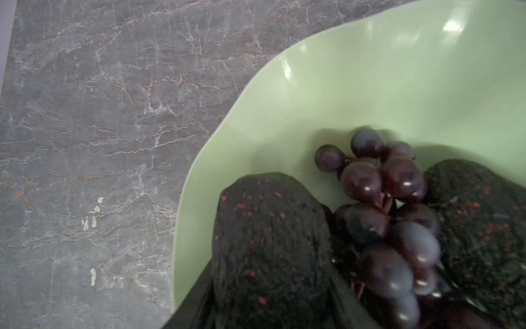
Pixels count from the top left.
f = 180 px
the fruit bowl seen at column 419, row 71 forward offset from fingertips along the tool axis: 3.8 centimeters.
the fruit bowl seen at column 419, row 71 left or right of hand: Right.
